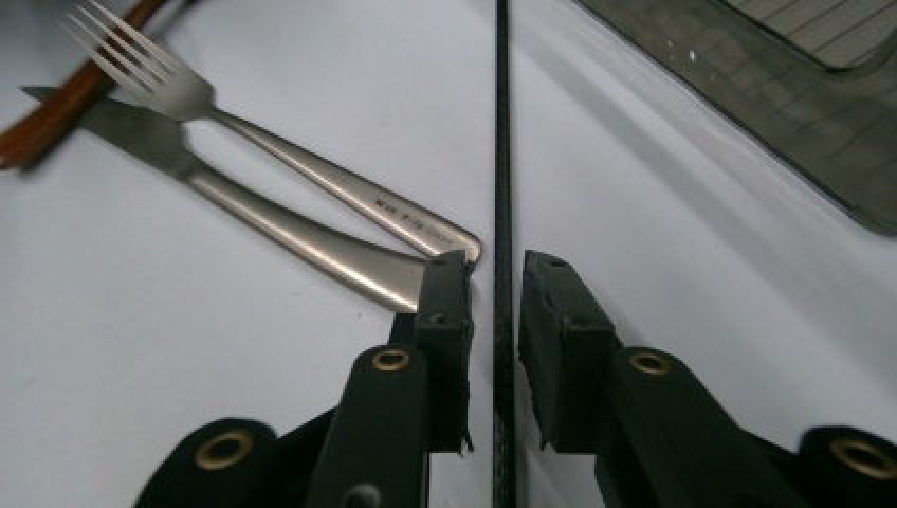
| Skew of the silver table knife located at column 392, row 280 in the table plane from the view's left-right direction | 33° |
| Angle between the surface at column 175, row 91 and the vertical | 85° |
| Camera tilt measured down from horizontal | 62° |
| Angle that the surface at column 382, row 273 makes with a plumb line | 90° |
